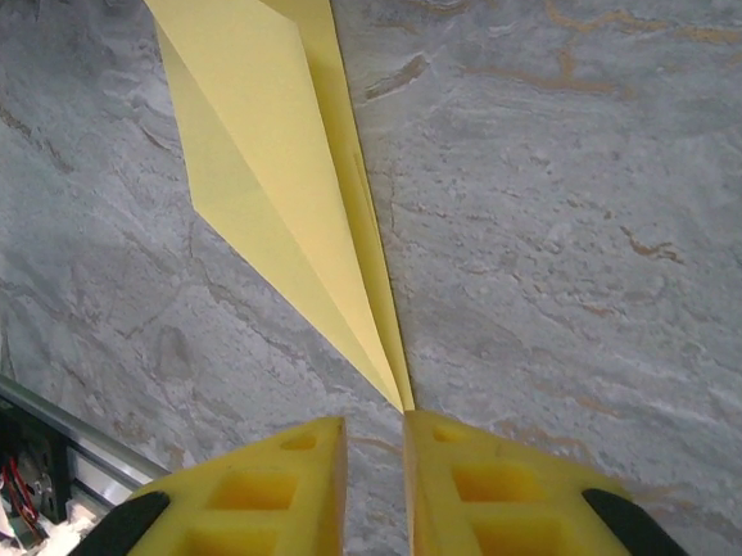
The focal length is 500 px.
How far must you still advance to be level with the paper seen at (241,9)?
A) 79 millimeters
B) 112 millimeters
B
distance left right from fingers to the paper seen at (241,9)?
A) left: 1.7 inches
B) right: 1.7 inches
A
